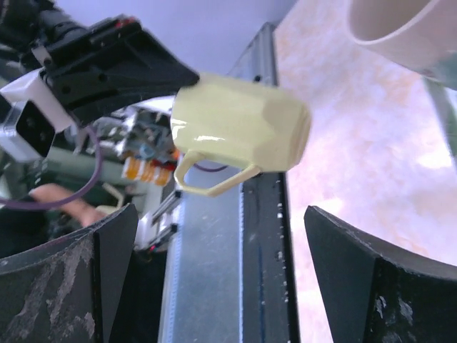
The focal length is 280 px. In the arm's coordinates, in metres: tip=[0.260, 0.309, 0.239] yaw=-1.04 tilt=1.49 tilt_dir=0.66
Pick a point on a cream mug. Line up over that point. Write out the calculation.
Cream mug: pixel (250, 126)
Where the gripper would land: (439, 264)
Error right in the picture ≈ -0.021 m
Error up in the picture ≈ 0.092 m
Picture right, in the arm's axes = (cos(yaw), sin(yaw)) = (cos(-1.04), sin(-1.04)) = (0.506, -0.862)
Picture up, in the arm's axes = (-sin(yaw), cos(yaw)) = (0.862, 0.506)
Move = error right × picture right + error up × picture up = -0.021 × (0.506, -0.862) + 0.092 × (0.862, 0.506) = (0.069, 0.065) m
New position = tip + move = (0.260, 0.309) + (0.069, 0.065) = (0.329, 0.374) m
Length of the move = √(0.069² + 0.065²) = 0.095 m
Already lined up (within 0.02 m)? 0.095 ≥ 0.02, so no
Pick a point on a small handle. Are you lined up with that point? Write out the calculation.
Small handle: pixel (193, 157)
Where the gripper would land: (439, 264)
Error right in the picture ≈ -0.080 m
Error up in the picture ≈ 0.087 m
Picture right, in the arm's axes = (cos(yaw), sin(yaw)) = (cos(-1.04), sin(-1.04)) = (0.506, -0.862)
Picture up, in the arm's axes = (-sin(yaw), cos(yaw)) = (0.862, 0.506)
Move = error right × picture right + error up × picture up = -0.080 × (0.506, -0.862) + 0.087 × (0.862, 0.506) = (0.035, 0.113) m
New position = tip + move = (0.260, 0.309) + (0.035, 0.113) = (0.295, 0.422) m
Length of the move = √(0.035² + 0.113²) = 0.118 m
Lined up (within 0.02 m)? 0.118 ≥ 0.02, so no
